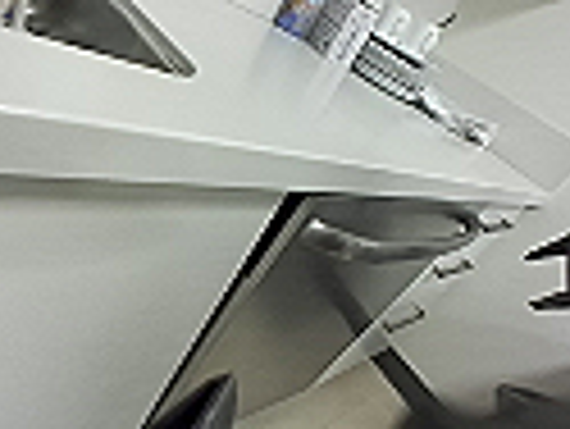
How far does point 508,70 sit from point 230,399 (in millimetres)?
1455

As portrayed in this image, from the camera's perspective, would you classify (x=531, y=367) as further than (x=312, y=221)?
Yes

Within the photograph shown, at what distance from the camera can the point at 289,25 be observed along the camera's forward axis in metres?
0.994

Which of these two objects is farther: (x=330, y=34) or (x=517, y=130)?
(x=517, y=130)

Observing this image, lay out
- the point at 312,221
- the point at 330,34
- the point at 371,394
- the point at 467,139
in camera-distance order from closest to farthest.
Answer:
the point at 312,221 < the point at 330,34 < the point at 467,139 < the point at 371,394

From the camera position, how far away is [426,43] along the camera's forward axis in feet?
3.587

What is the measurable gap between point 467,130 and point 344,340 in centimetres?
69.1

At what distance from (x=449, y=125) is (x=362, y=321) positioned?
0.607 metres

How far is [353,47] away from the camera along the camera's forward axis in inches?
39.40

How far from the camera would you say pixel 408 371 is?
1.534m

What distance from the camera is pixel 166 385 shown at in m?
0.623

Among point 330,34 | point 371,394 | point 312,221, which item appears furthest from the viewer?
point 371,394

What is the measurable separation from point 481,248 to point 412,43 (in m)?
0.650

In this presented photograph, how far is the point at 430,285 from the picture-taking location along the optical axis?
1211 millimetres

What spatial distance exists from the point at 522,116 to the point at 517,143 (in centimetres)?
8.4

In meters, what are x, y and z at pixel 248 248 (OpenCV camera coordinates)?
(-0.041, 0.039, 0.473)

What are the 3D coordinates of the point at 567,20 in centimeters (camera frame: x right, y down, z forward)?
(81.6, -56.0, 118.1)

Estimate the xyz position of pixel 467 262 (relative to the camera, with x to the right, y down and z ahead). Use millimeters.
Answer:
(560, 147, 1262)

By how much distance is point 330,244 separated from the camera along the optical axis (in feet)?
1.623

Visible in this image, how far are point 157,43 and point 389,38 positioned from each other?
0.782 metres

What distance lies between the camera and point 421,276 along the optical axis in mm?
1061

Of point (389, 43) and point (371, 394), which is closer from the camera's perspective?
point (389, 43)

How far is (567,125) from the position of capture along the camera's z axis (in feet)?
3.926
